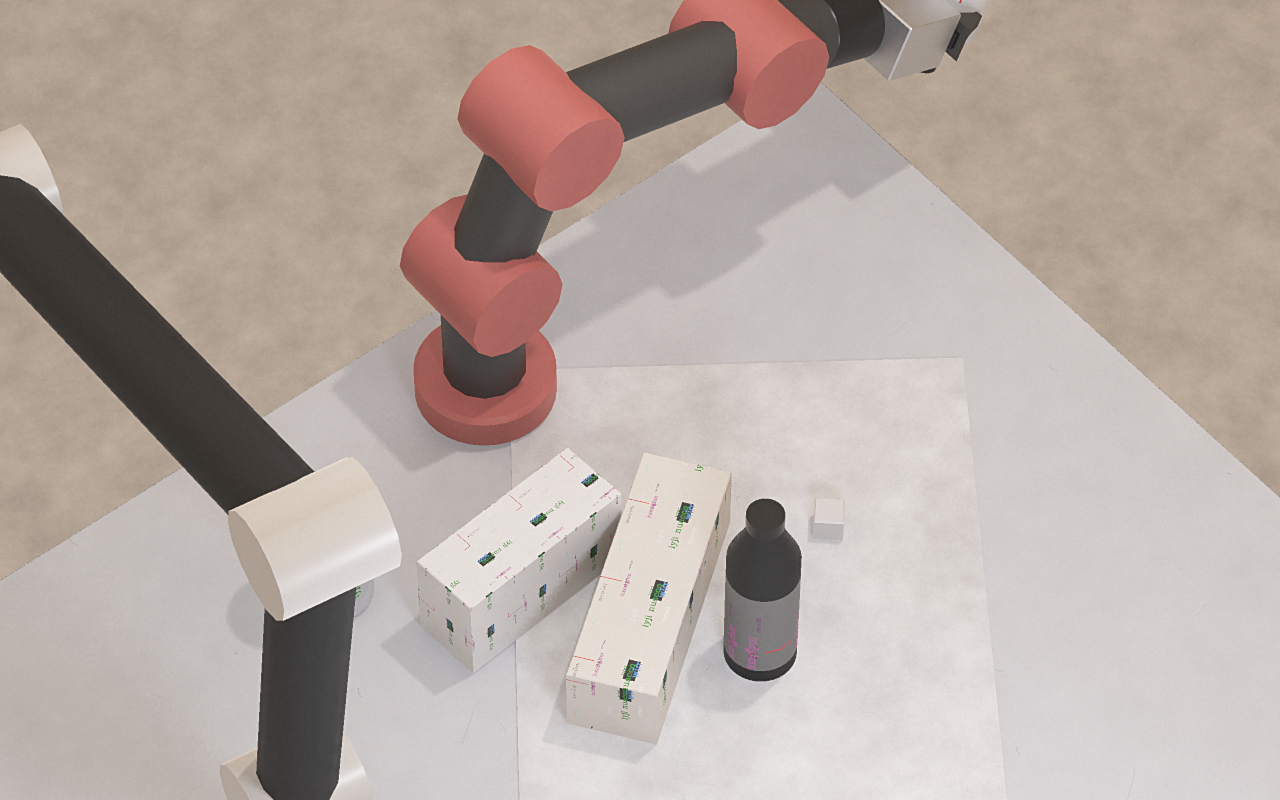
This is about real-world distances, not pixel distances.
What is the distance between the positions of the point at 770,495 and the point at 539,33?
5.354ft

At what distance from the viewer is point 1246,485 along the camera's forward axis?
11.987ft

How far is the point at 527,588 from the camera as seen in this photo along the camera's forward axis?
351.9 cm

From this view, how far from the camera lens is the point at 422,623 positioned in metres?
3.56

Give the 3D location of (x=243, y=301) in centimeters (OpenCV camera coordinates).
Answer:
(-43.3, -10.8, 494.7)

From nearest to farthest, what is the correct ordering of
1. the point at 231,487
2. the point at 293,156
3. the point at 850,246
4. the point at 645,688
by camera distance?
the point at 231,487 < the point at 645,688 < the point at 850,246 < the point at 293,156

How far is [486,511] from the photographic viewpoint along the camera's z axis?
3525 mm

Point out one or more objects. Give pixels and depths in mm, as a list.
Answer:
- box (648, 598): 3500 mm

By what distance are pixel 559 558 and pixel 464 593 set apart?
0.298 ft

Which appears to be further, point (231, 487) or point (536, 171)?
point (536, 171)

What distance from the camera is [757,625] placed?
347.5cm

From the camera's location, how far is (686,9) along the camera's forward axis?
3.60 metres

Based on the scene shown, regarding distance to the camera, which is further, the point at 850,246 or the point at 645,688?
the point at 850,246

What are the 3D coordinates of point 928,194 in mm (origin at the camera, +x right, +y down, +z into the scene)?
(244, -174, 3837)

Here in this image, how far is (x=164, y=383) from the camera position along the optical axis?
3.04m

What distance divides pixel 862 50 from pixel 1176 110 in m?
1.50

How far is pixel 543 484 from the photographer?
3.54 m

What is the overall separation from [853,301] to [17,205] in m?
0.82
